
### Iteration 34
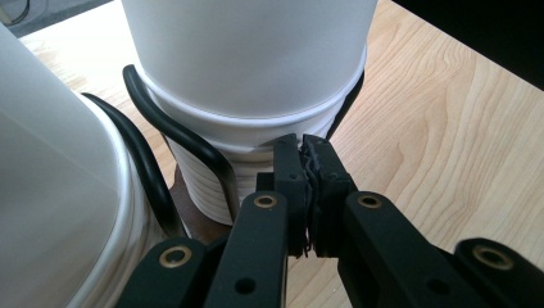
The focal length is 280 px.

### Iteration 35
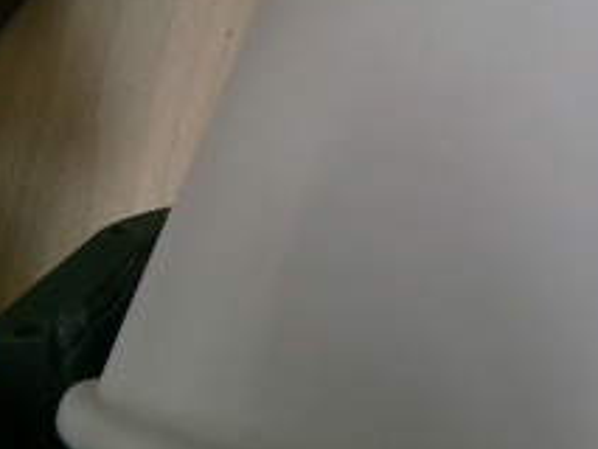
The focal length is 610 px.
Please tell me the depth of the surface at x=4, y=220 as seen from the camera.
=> ~7 inches
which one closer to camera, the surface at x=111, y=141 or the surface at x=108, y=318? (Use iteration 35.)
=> the surface at x=108, y=318
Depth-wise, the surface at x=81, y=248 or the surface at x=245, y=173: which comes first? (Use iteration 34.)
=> the surface at x=81, y=248
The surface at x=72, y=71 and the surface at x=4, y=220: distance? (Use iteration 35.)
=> ~2 inches
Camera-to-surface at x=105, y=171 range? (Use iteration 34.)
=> ~3 inches
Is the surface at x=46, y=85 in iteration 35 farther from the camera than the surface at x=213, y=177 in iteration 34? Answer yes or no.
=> yes
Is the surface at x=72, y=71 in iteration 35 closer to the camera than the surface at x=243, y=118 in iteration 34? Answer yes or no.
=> no
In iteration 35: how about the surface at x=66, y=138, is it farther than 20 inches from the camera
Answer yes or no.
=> no
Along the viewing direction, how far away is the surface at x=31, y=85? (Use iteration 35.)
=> ~7 inches
